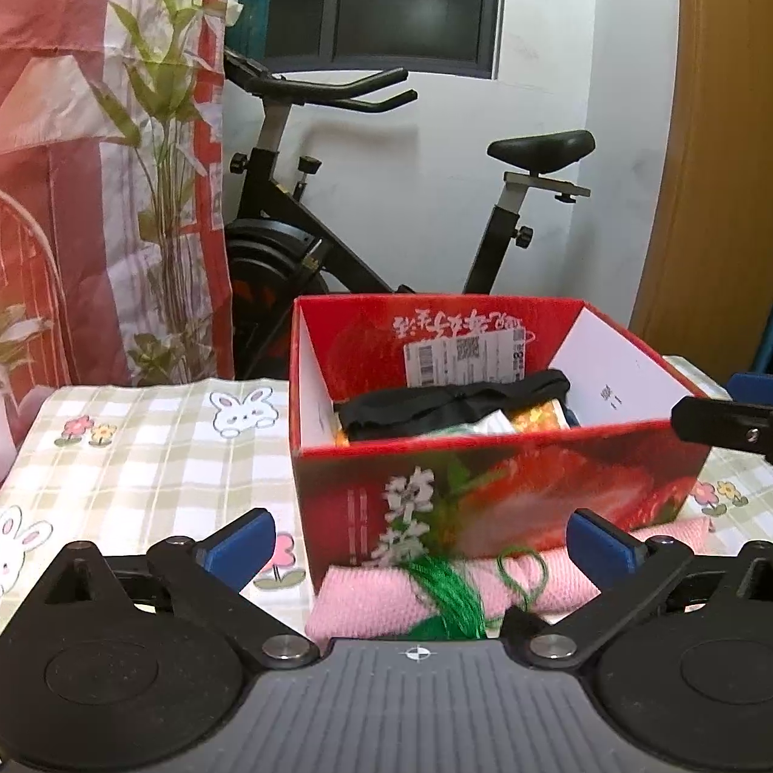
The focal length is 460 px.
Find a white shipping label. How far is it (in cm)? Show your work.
Pixel: (486, 355)
Edges: (405, 365), (524, 353)
Size in the image = √((524 − 405)² + (365 − 353)²) = 120 px
Actual size ≈ 13.0 cm
Depth = focal length × actual size ÷ size in the image = 460 × 13.0 ÷ 120 = 49.8 cm
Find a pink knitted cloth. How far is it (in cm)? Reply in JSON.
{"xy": [358, 601], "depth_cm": 24.7}
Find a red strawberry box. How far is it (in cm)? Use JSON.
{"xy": [384, 500], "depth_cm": 24.7}
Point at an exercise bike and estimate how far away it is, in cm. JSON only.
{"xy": [280, 248], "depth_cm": 100.4}
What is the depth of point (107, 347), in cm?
57.3
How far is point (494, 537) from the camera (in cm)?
28.5
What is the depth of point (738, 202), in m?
0.610
